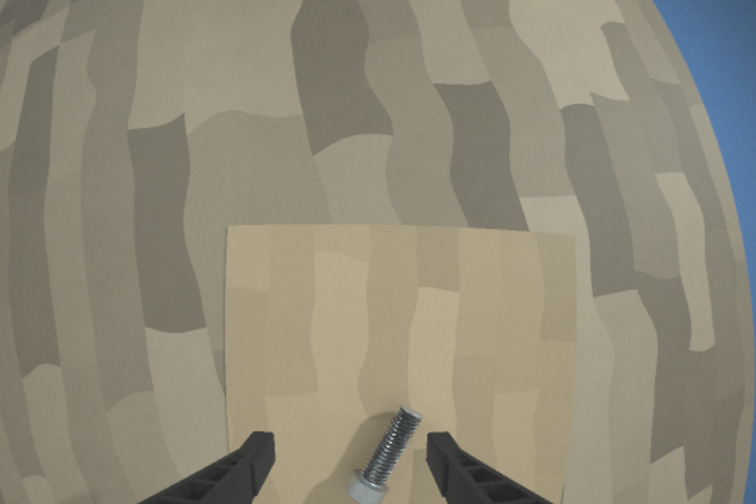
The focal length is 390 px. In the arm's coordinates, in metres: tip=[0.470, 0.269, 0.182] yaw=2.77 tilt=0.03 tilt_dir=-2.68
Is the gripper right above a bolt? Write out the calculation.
Bolt: at (383, 460)
Where the gripper would land: (350, 393)
Offset right in the picture ≈ 0.018 m
Offset up in the picture ≈ -0.036 m
Picture right, in the arm's axes = (cos(yaw), sin(yaw)) = (cos(2.77), sin(2.77)) = (-0.932, 0.363)
Picture up, in the arm's axes = (-sin(yaw), cos(yaw)) = (-0.363, -0.932)
Move = offset right * picture right + offset up * picture up = 0.018 * (-0.932, 0.363) + (-0.036) * (-0.363, -0.932) = (-0.004, 0.040) m
New position = tip + move = (0.470, 0.269) + (-0.004, 0.040) = (0.466, 0.309) m
Length of the move = sqrt((-0.004)^2 + 0.040^2) = 0.040 m
Lined up (within 0.02 m)? 0.040 >= 0.02, so no
